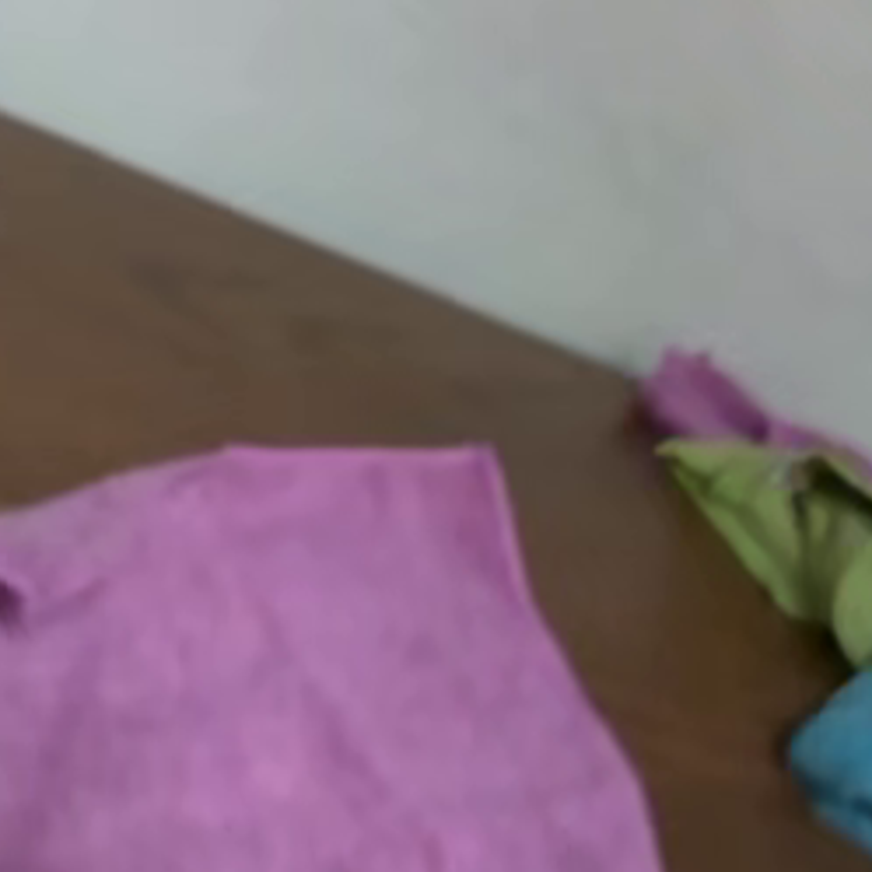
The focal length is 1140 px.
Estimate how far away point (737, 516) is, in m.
0.699
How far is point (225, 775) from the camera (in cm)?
35.0
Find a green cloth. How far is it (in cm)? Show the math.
Pixel: (842, 551)
Endpoints: (751, 570), (853, 468)
Size in pixels = √((853 − 751)² + (570 − 468)²) = 144 px
Real size ≈ 8.6 cm
Depth = focal length × real size ÷ size in pixels = 1140 × 8.6 ÷ 144 = 68.1 cm
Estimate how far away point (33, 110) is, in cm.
62.2
